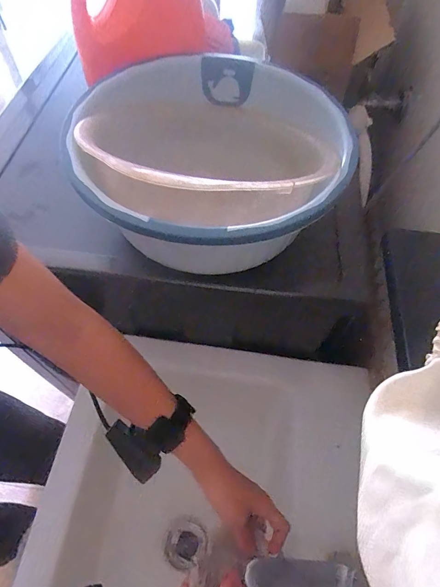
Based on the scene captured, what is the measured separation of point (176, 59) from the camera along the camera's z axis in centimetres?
48.8

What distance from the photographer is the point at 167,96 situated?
494mm

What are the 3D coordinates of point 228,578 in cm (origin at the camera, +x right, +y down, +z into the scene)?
(0.9, 29.8, 37.6)

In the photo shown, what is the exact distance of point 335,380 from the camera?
55.3 centimetres

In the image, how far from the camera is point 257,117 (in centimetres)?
50.1

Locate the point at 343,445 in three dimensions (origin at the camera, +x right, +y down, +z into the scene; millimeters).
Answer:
(175, 215, 509)

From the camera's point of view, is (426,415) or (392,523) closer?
(392,523)

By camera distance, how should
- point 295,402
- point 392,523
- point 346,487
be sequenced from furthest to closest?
point 295,402, point 346,487, point 392,523

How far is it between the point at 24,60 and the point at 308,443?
102.6 centimetres

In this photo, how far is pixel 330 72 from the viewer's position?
0.60m

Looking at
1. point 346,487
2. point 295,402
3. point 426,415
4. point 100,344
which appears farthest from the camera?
point 295,402

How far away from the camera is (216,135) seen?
50.8cm

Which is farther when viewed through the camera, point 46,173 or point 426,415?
point 46,173

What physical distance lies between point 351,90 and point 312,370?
472mm

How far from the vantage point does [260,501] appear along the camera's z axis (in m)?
0.40

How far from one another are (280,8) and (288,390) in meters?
0.62

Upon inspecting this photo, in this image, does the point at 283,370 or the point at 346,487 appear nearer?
the point at 346,487

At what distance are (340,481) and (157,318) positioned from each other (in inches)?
13.35

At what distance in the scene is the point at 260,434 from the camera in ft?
1.76

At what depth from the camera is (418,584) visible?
14.0 cm

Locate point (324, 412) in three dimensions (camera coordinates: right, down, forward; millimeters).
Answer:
(155, 177, 535)

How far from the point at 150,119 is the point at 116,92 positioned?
53mm

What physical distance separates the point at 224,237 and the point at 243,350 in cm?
25.1
